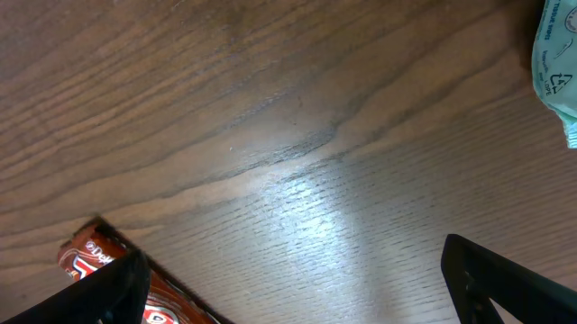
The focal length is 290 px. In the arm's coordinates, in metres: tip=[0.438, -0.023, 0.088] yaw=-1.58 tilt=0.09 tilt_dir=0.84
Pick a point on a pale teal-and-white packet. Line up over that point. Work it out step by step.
Pale teal-and-white packet: pixel (558, 62)
Spot straight below the gripper: (296, 161)
Gap right in the picture ≈ 0.124 m
Gap up in the picture ≈ 0.061 m
Picture right, in the arm's axes = (cos(yaw), sin(yaw)) = (cos(-1.58), sin(-1.58)) = (-0.009, -1.000)
Picture up, in the arm's axes = (-sin(yaw), cos(yaw)) = (1.000, -0.009)
Move = gap right × picture right + gap up × picture up = 0.124 × (-0.009, -1.000) + 0.061 × (1.000, -0.009) = (0.060, -0.125) m
Target = tip + move = (0.438, -0.023) + (0.060, -0.125) = (0.498, -0.148) m
Distance to move = √(0.060² + (-0.125)²) = 0.139 m
Lined up to begin with (within 0.02 m)? 0.139 ≥ 0.02, so no
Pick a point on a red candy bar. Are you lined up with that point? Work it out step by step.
Red candy bar: pixel (171, 305)
Spot straight below the gripper: (296, 161)
Gap right in the picture ≈ -0.092 m
Gap up in the picture ≈ -0.116 m
Picture right, in the arm's axes = (cos(yaw), sin(yaw)) = (cos(-1.58), sin(-1.58)) = (-0.009, -1.000)
Picture up, in the arm's axes = (-sin(yaw), cos(yaw)) = (1.000, -0.009)
Move = gap right × picture right + gap up × picture up = -0.092 × (-0.009, -1.000) + (-0.116) × (1.000, -0.009) = (-0.115, 0.093) m
Target = tip + move = (0.438, -0.023) + (-0.115, 0.093) = (0.323, 0.070) m
Distance to move = √((-0.115)² + 0.093²) = 0.148 m
Lined up (within 0.02 m)? 0.148 ≥ 0.02, so no
